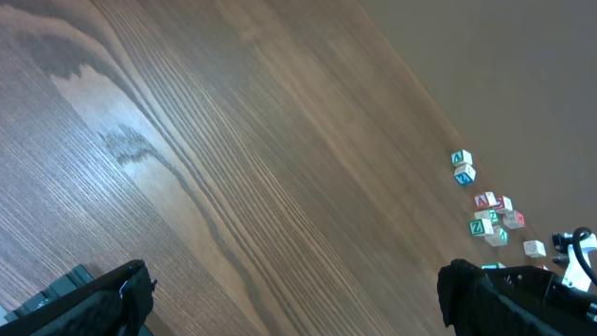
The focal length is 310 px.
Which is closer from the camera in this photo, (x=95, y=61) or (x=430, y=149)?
(x=95, y=61)

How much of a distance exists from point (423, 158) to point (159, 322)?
545 mm

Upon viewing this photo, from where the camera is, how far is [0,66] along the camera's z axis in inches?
12.69

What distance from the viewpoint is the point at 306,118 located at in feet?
1.67

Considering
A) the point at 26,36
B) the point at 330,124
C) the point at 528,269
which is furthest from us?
the point at 330,124

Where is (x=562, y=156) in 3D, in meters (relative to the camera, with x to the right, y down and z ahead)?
(0.567, -0.024, 0.647)

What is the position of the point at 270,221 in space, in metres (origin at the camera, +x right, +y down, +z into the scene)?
(-0.038, 0.072, 0.410)

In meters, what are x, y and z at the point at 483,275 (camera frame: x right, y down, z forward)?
(0.048, 0.028, 0.078)

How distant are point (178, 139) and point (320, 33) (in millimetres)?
381

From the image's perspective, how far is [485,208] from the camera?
656 millimetres

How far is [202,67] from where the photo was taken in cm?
44.7

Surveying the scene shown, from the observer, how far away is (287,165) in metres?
0.46

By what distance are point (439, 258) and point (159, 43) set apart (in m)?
0.57

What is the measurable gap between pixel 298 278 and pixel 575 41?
2.080ft

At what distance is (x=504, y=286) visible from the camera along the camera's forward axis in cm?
7.2

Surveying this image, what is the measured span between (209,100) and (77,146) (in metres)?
0.17

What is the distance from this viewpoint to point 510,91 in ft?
2.10

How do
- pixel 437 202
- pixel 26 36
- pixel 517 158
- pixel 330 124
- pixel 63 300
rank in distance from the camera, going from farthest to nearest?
pixel 517 158 → pixel 437 202 → pixel 330 124 → pixel 26 36 → pixel 63 300

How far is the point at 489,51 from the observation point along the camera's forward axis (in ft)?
2.04

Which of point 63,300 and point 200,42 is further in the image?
point 200,42

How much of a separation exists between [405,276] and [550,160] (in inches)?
18.12

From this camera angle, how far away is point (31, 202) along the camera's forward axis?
0.964 feet

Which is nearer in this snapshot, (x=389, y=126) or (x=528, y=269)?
(x=528, y=269)
